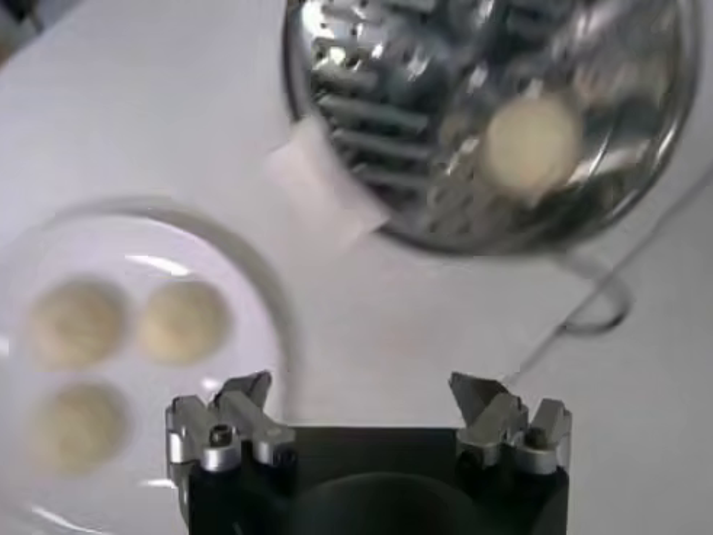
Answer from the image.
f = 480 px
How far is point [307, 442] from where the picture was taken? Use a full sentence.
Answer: Relative to the camera, point [307, 442] sits at a depth of 158 mm.
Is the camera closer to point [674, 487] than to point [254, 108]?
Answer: no
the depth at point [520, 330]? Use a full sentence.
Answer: In this image, the depth of point [520, 330] is roughly 563 mm.
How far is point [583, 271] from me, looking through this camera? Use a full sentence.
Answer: From the viewpoint of this photo, point [583, 271] is 579 mm away.
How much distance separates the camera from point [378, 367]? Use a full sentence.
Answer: From the viewpoint of this photo, point [378, 367] is 525 mm away.
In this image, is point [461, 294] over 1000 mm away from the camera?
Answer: no
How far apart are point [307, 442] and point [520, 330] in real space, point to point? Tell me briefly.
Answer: Straight-line distance, point [307, 442] to point [520, 330]: 455 mm.
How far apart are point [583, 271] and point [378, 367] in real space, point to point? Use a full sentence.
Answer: From point [583, 271] to point [378, 367] it is 271 mm.
